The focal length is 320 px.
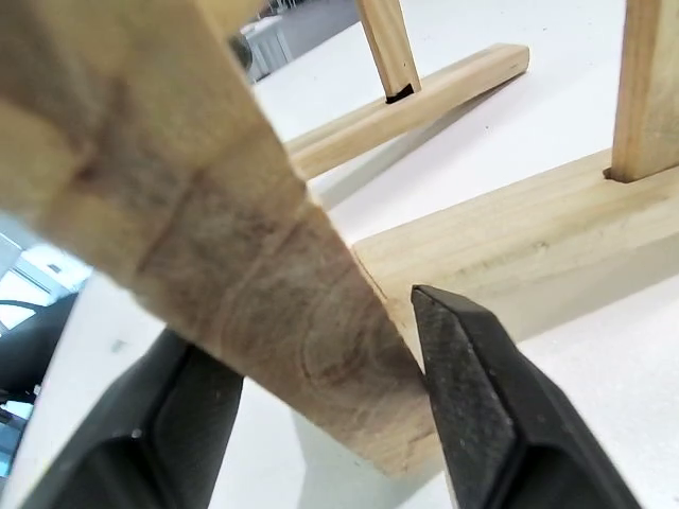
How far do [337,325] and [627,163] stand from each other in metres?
0.114

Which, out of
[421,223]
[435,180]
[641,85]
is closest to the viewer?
[641,85]

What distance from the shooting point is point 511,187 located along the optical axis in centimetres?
13.1

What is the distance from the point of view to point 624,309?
10.8 centimetres

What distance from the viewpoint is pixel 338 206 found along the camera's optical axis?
225 mm

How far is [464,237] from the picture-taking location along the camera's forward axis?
118mm

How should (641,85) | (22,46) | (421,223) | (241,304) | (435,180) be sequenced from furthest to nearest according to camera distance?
(435,180) → (421,223) → (641,85) → (241,304) → (22,46)

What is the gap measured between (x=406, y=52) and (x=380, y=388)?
0.234 meters

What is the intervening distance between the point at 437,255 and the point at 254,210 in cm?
7.9

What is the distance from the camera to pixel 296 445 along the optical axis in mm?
119

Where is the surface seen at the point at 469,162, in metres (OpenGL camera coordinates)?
(0.081, 0.068, -0.198)

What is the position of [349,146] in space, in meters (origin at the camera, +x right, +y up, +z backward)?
(0.008, 0.087, -0.221)

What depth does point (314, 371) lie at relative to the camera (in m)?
0.072

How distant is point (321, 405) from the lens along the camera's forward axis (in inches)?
3.00

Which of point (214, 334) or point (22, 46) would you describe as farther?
point (214, 334)

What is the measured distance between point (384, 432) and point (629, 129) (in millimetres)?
120

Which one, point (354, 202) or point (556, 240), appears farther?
point (354, 202)

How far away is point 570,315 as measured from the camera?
113 millimetres

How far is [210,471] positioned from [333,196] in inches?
7.75

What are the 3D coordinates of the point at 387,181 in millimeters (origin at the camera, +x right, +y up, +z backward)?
(34, 62, -220)

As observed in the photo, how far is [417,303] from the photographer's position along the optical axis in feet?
0.284

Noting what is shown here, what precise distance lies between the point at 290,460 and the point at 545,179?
0.469ft

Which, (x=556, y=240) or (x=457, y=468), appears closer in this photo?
(x=457, y=468)
